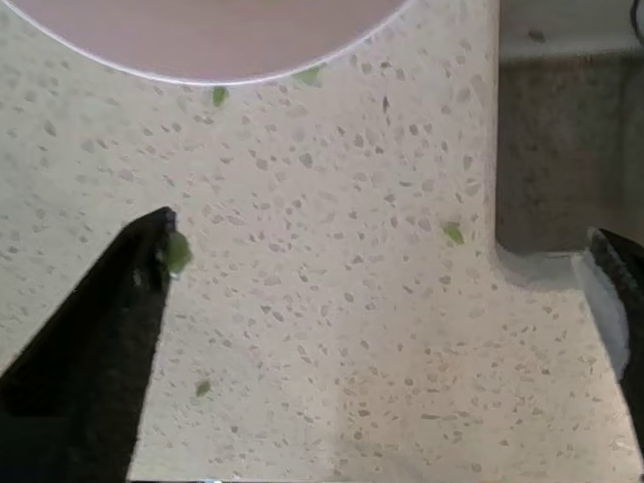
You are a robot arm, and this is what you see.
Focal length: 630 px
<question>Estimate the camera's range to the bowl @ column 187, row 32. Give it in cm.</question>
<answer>It's 16.6 centimeters away.</answer>
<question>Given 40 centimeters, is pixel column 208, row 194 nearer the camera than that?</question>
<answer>yes</answer>
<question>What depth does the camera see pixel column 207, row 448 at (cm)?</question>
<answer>Its depth is about 28.1 centimeters.</answer>
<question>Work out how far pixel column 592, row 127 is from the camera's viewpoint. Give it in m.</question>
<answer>0.286 meters or so.</answer>
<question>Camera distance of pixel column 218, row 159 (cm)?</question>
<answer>That's 21.9 centimeters.</answer>
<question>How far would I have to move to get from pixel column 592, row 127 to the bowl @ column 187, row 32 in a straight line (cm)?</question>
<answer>Looks like 19.8 centimeters.</answer>
